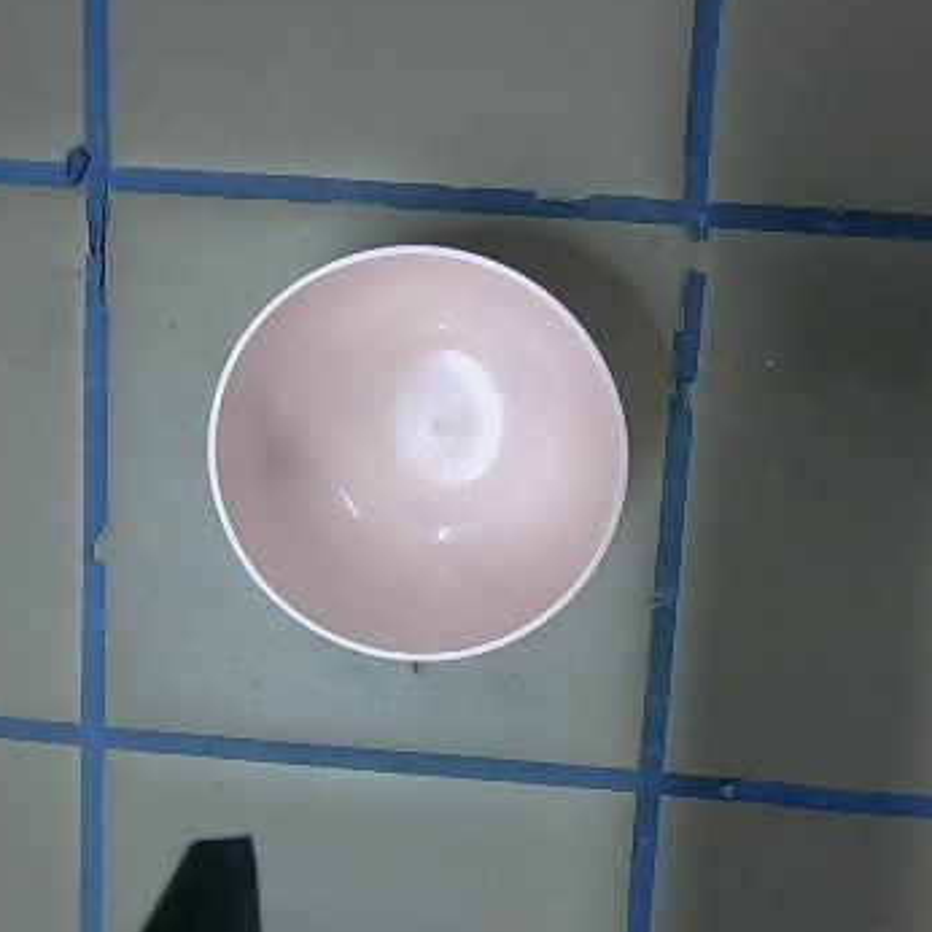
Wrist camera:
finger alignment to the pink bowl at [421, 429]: 2 in to the left, then 1 in up.
